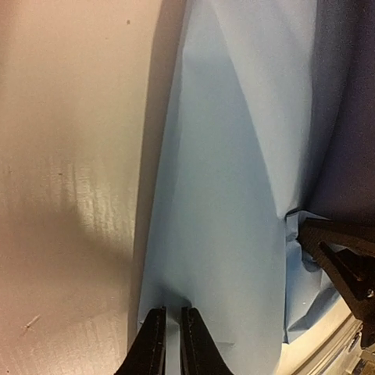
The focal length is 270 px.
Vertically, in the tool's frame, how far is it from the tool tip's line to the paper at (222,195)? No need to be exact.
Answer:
up: 33 millimeters
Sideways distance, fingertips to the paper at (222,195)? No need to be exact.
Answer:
right: 19 millimeters
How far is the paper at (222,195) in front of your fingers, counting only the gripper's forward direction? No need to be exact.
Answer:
around 38 millimeters
